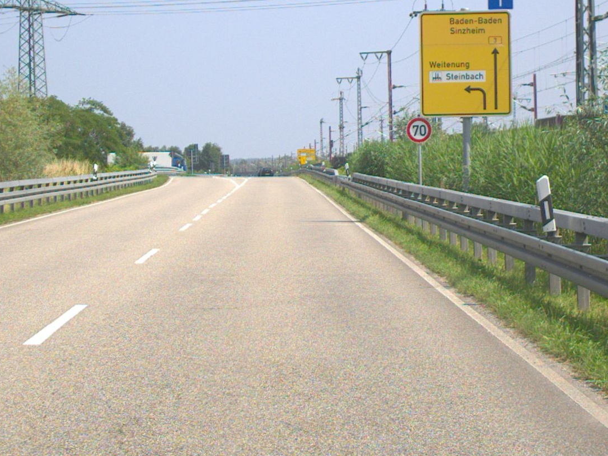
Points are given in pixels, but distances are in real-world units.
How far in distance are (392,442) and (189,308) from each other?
27.7 ft

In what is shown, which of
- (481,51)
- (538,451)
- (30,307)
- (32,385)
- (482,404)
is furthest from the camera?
(481,51)

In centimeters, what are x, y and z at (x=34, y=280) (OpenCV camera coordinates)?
(-304, 59, 2155)

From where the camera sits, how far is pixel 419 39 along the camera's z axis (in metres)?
43.8

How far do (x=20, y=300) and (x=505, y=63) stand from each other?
26555mm

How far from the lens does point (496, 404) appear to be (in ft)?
37.5

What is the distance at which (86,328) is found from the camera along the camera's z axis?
16136mm

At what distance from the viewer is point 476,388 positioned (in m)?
12.2

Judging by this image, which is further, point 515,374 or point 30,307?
point 30,307

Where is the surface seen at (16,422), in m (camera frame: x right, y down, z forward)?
(-1.61, 1.08, 10.68)

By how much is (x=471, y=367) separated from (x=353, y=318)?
3815mm

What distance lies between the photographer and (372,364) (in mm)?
13478

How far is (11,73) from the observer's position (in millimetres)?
65478

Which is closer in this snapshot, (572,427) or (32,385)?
(572,427)

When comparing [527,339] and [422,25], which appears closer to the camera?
[527,339]

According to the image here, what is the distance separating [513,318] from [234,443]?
292 inches

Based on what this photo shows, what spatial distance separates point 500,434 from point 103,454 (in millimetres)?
2167

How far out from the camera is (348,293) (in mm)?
20027

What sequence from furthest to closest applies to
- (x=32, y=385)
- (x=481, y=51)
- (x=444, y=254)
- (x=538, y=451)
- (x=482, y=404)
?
1. (x=481, y=51)
2. (x=444, y=254)
3. (x=32, y=385)
4. (x=482, y=404)
5. (x=538, y=451)

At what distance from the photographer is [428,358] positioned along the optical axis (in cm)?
1394

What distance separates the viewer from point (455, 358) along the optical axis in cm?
1385

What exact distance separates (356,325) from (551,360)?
296 centimetres

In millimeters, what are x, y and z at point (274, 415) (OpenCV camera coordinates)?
(-169, 1073, 11004)
